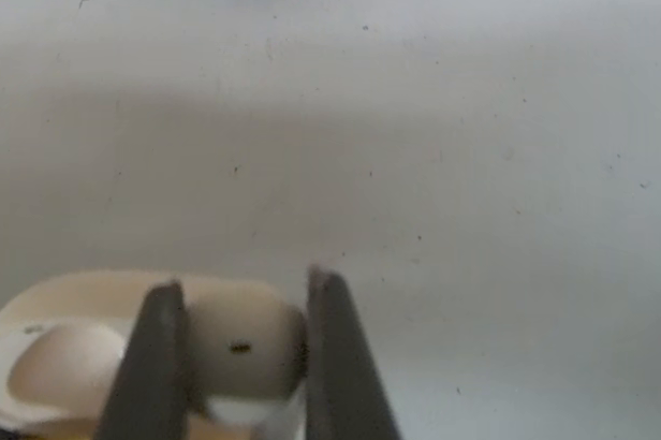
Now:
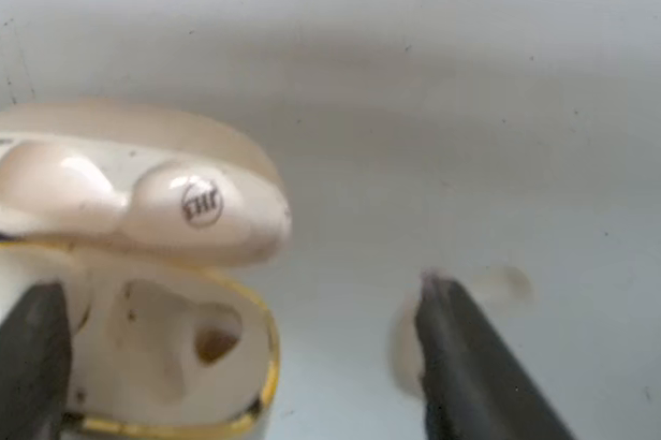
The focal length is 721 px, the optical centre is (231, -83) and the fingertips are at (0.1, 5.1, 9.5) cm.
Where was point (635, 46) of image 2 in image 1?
[477, 154]
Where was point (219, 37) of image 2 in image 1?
[22, 164]
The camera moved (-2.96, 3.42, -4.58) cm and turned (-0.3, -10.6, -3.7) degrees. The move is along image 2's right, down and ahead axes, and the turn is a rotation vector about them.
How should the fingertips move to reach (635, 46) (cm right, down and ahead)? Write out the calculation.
Match in image 1: (477, 154)
Lens distortion: small
Corrected for the turn = (477, 154) rotated by (0.3, 10.6, 3.7) degrees = (619, 191)
Parallax in y = 191 - 46 = 145 px
Pixels from centre = 191 - (-83) = 274 px
Depth = (focal length * move down - pixels from centre * move ahead) / parallax = (721 * 3.42 - 274 * (-4.58)) / 145 = (2465.82 - (-1254.92)) / 145 = 3720.74 / 145 = 25.7 cm
Right of the camera: about 14.4 cm
Down from the camera: about 4.3 cm
From the fingertips = (right, down, depth) - fingertips = (14.4, 4.3, 25.7) - (0.1, 5.1, 9.5) = (14.3, -0.8, 16.2) cm
Between the fingers? no
